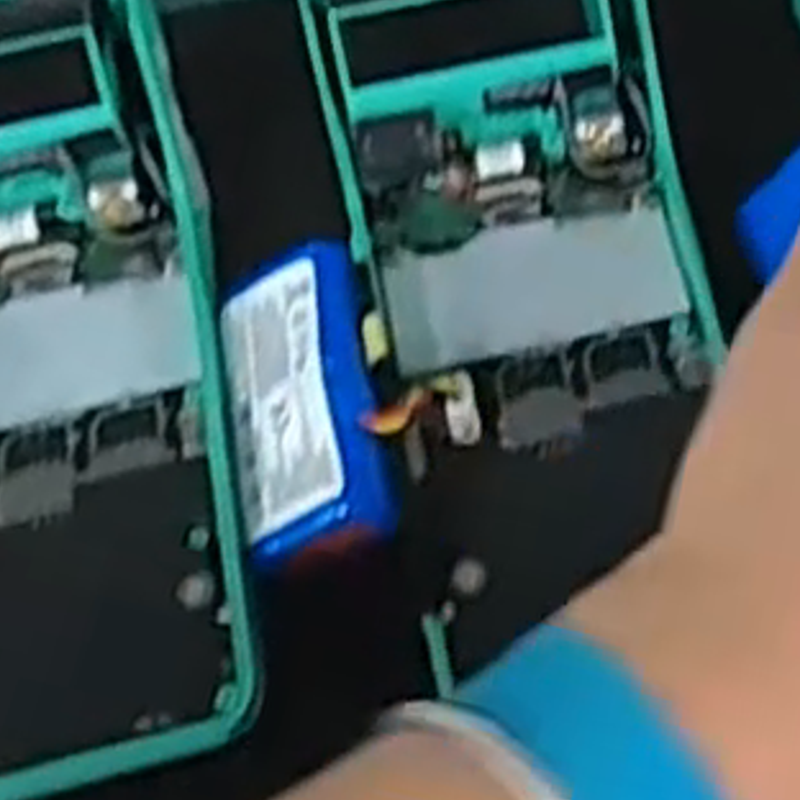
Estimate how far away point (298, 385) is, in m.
0.35
